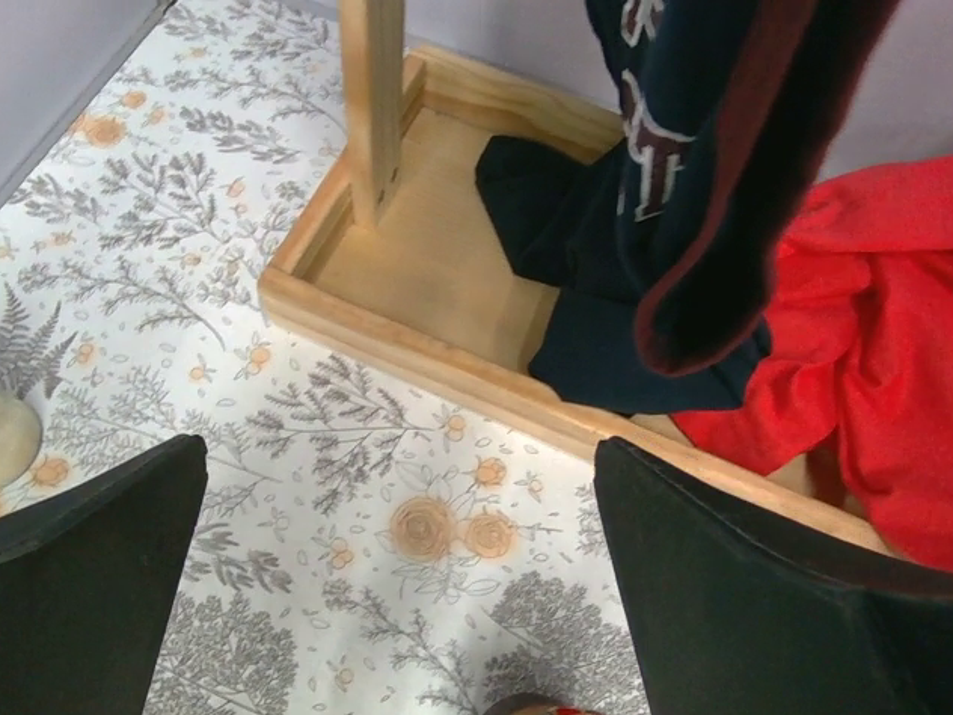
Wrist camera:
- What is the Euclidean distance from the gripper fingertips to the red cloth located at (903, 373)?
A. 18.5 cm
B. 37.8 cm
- B
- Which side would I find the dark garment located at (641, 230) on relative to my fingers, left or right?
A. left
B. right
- B
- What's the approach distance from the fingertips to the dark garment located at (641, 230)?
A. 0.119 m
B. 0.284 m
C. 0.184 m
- A
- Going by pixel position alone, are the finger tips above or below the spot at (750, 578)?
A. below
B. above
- B
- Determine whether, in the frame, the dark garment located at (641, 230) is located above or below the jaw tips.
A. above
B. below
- A
